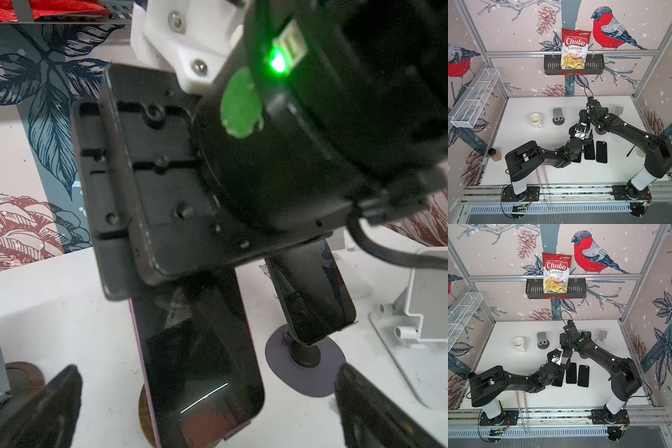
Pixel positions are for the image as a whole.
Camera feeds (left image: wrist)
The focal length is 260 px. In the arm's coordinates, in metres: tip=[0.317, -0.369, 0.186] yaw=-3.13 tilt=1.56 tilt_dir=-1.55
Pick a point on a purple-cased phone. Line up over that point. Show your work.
Purple-cased phone: at (197, 361)
Going straight down, the gripper lands at: (203, 377)
Error right in the picture ≈ -0.005 m
Error up in the picture ≈ 0.041 m
Picture right, in the arm's axes = (cos(yaw), sin(yaw)) = (cos(-3.13), sin(-3.13)) = (-1.000, -0.012)
Picture up, in the arm's axes = (-sin(yaw), cos(yaw)) = (0.012, -1.000)
Move = error right · picture right + error up · picture up = -0.005 · (-1.000, -0.012) + 0.041 · (0.012, -1.000) = (0.005, -0.041) m
Goal = tip + move = (0.317, -0.369) + (0.005, -0.041) = (0.322, -0.410) m
Distance to move = √(0.005² + (-0.041)²) = 0.041 m
Lined up before the move (within 0.02 m)? 0.041 ≥ 0.02, so no
